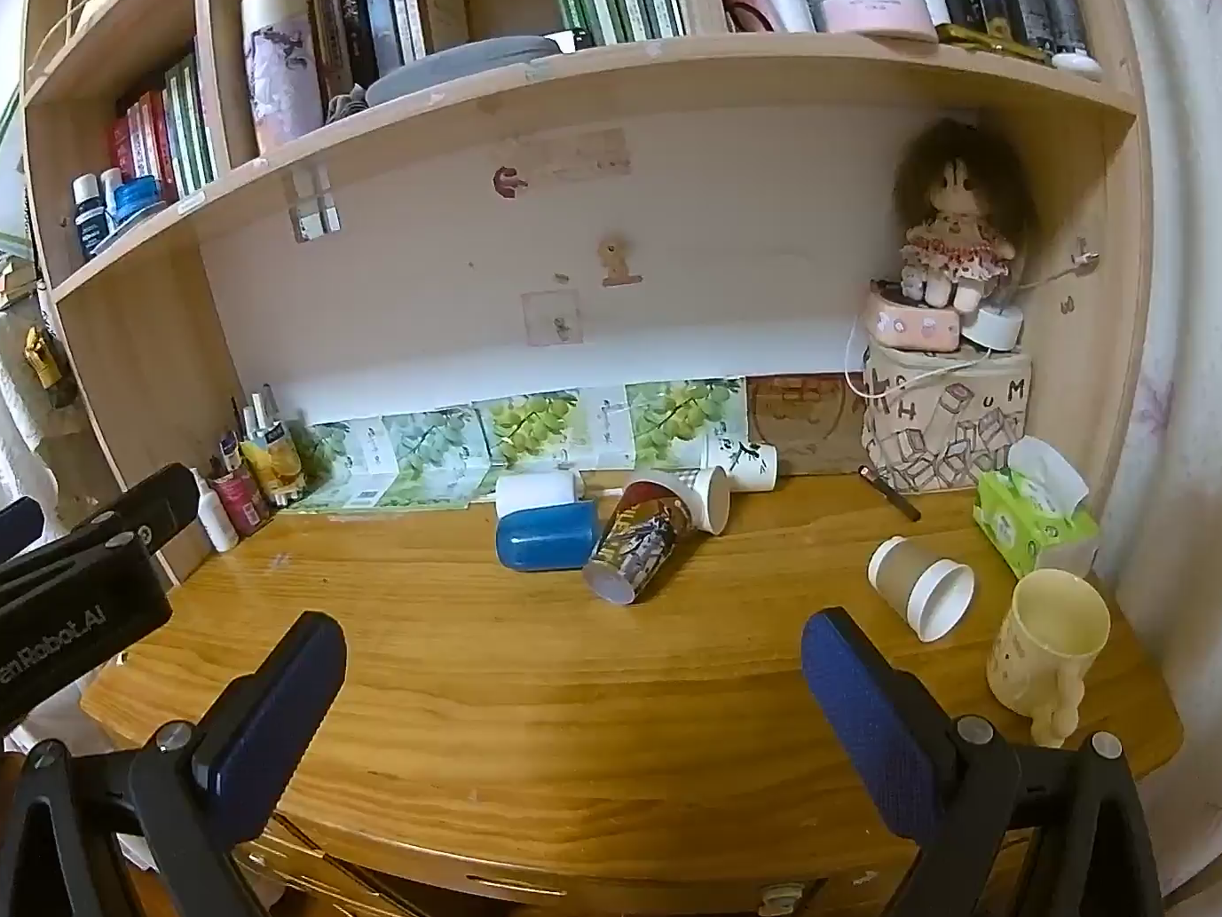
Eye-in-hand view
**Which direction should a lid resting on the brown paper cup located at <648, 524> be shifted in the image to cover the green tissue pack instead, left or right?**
right

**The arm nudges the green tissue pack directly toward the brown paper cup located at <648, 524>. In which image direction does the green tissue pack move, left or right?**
left

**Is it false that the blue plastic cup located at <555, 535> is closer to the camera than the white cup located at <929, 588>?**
yes

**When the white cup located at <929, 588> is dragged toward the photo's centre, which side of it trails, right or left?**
right

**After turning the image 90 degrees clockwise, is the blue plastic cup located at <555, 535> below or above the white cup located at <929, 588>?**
above

